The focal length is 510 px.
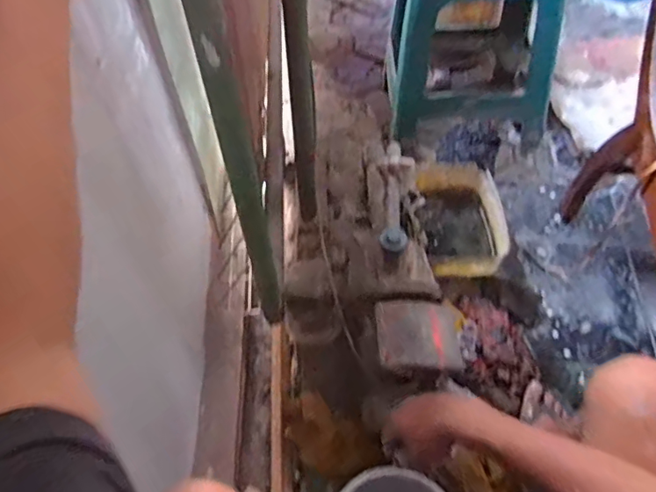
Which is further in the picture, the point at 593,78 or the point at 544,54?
the point at 593,78

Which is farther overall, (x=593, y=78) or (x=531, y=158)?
(x=593, y=78)

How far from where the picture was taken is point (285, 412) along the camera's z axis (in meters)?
1.03

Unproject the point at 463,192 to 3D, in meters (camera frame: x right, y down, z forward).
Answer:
(0.336, -0.133, 1.306)

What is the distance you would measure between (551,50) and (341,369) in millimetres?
885

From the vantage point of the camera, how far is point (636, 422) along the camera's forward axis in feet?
1.62

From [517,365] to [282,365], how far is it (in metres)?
0.46

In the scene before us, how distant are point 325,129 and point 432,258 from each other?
2.031 ft

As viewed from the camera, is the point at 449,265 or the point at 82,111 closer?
the point at 82,111

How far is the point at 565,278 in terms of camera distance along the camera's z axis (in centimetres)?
116.2

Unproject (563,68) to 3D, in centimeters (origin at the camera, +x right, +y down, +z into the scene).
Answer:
(75.4, -57.2, 169.1)

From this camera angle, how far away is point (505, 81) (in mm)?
1652

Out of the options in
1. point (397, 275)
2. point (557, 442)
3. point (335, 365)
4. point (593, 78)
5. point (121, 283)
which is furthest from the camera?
point (593, 78)

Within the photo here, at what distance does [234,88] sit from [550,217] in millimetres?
942

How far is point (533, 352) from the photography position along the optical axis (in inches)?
42.98

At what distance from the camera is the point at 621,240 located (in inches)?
49.40

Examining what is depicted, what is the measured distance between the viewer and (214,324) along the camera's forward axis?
105.0 cm

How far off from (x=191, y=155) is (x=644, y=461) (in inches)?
33.90

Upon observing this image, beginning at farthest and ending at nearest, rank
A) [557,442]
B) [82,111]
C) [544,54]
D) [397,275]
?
1. [544,54]
2. [397,275]
3. [82,111]
4. [557,442]

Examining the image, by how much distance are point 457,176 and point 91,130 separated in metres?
0.95

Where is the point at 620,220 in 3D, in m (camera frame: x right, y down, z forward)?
(0.703, -0.061, 1.279)

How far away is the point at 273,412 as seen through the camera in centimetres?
103.5

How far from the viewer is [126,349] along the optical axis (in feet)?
2.12
